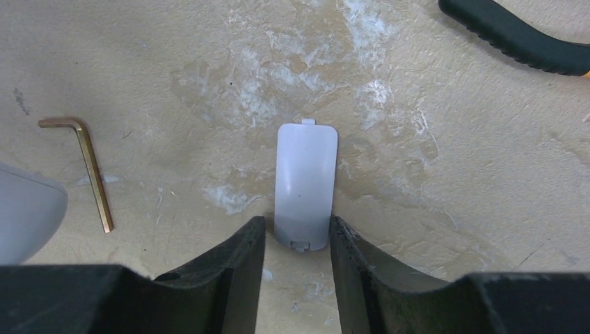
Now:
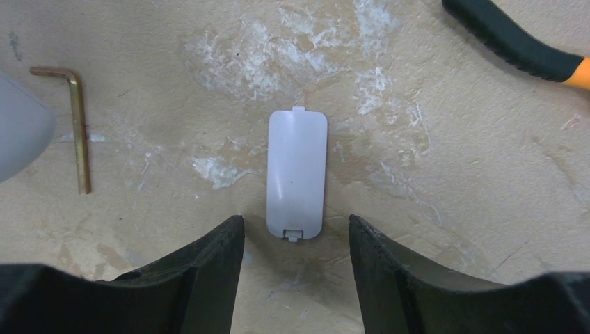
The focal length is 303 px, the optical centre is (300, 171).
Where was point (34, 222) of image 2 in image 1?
[69, 258]
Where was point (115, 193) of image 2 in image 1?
[136, 227]
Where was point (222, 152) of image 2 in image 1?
[230, 180]
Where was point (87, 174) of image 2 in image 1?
[107, 212]
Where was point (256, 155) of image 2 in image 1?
[263, 180]
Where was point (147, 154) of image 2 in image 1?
[160, 188]
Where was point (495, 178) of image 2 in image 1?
[511, 178]
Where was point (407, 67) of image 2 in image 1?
[407, 75]
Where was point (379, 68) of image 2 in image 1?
[378, 80]
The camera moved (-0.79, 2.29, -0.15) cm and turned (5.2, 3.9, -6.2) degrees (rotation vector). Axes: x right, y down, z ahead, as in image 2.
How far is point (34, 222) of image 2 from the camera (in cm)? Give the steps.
In image 1: (69, 258)
Lens distortion: small
Without the rotation = (69, 258) rotated by (-5.2, -3.9, 6.2) degrees = (17, 265)
Disparity in y = 265 − 222 = 43 px
Pixels from centre = 265 − 171 = 94 px
Depth = (focal length × move down − pixels from centre × move ahead) ÷ disparity = (303 × 2.29 − 94 × (-0.15)) ÷ 43 = (693.87 − (-14.1)) ÷ 43 = 707.97 ÷ 43 = 16.5 cm
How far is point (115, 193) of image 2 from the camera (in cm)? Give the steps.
In image 1: (136, 227)
Lens distortion: small
Without the rotation = (136, 227) rotated by (-5.2, -3.9, 6.2) degrees = (98, 238)
Disparity in y = 238 − 193 = 45 px
Pixels from centre = 238 − 171 = 67 px
Depth = (focal length × move down − pixels from centre × move ahead) ÷ disparity = (303 × 2.29 − 67 × (-0.15)) ÷ 45 = (693.87 − (-10.05)) ÷ 45 = 703.92 ÷ 45 = 15.6 cm
